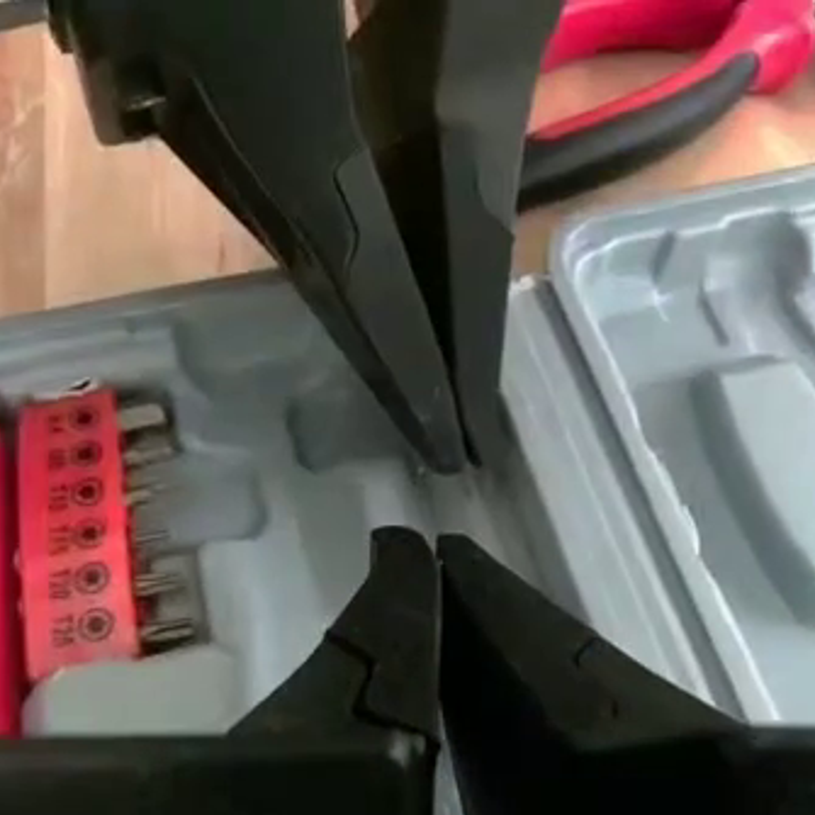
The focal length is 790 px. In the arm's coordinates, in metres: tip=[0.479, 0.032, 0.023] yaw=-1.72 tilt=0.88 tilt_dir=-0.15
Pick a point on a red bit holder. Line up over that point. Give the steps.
Red bit holder: pixel (81, 461)
Going straight down, the gripper lands at: (424, 634)
Error right in the picture ≈ -0.058 m
Error up in the picture ≈ 0.025 m
Picture right, in the arm's axes = (cos(yaw), sin(yaw)) = (cos(-1.72), sin(-1.72)) = (-0.149, -0.989)
Picture up, in the arm's axes = (-sin(yaw), cos(yaw)) = (0.989, -0.149)
Move = error right · picture right + error up · picture up = -0.058 · (-0.149, -0.989) + 0.025 · (0.989, -0.149) = (0.033, 0.054) m
New position = tip + move = (0.479, 0.032) + (0.033, 0.054) = (0.512, 0.086) m
Length of the move = √(0.033² + 0.054²) = 0.063 m
Lined up already (within 0.02 m)? 0.063 ≥ 0.02, so no
